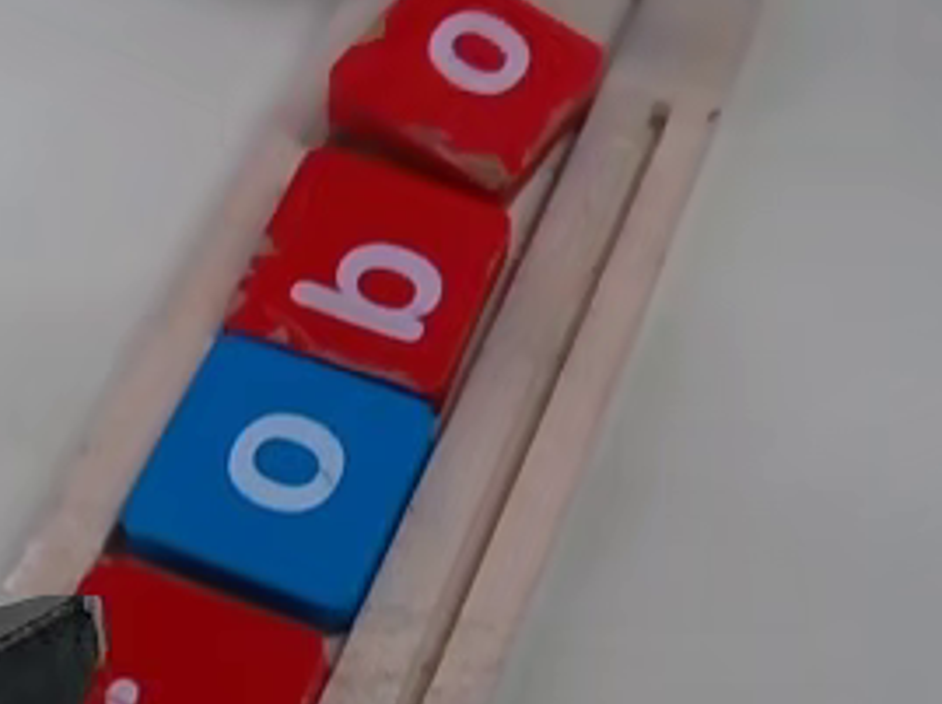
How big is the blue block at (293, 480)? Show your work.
True size: about 3.1 cm
Edges: (164, 428), (398, 523)
Size in the image = sqrt((398 - 164)^2 + (523 - 428)^2) = 253 px
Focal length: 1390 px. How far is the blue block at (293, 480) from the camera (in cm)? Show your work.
Distance from the camera = focal length * true size / size in the image = 1390 * 3.1 / 253 = 17.0 cm
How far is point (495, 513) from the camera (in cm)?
17.1
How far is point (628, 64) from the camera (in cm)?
20.0
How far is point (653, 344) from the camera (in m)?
0.178
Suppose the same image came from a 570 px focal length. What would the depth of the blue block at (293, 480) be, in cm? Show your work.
Distance from the camera = focal length * true size / size in the image = 570 * 3.1 / 253 = 7.0 cm
